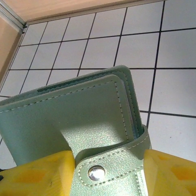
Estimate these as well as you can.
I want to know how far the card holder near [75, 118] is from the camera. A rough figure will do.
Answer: I'd estimate 8cm.
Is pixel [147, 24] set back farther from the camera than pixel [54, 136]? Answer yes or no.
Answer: yes
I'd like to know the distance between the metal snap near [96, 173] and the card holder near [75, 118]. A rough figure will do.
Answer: Close to 3cm.
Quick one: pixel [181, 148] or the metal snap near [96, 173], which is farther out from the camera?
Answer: Pixel [181, 148] is the farther one.
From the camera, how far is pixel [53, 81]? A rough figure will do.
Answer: I'd estimate 47cm.
